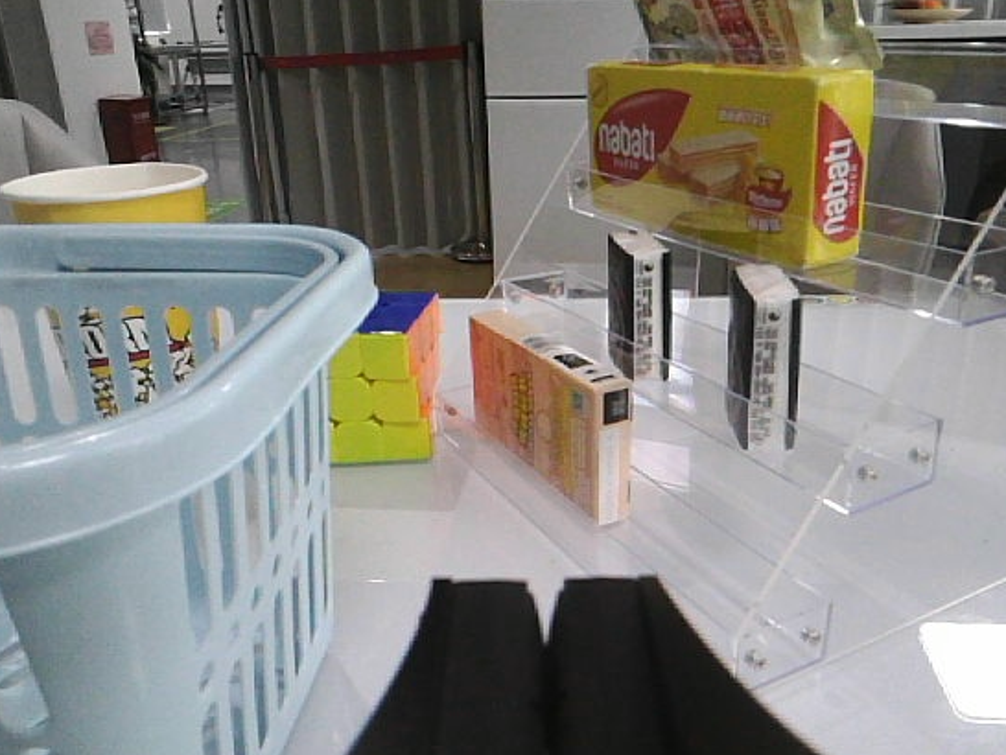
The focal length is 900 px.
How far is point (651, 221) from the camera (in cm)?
54.6
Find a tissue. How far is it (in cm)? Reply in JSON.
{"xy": [760, 358], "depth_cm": 40.4}
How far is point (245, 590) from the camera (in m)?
0.285
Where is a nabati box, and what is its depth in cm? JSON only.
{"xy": [728, 146], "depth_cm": 47.2}
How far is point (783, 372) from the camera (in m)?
0.408
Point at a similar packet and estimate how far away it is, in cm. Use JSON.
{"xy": [638, 304], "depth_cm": 48.6}
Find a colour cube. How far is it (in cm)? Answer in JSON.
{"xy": [382, 378], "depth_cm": 55.6}
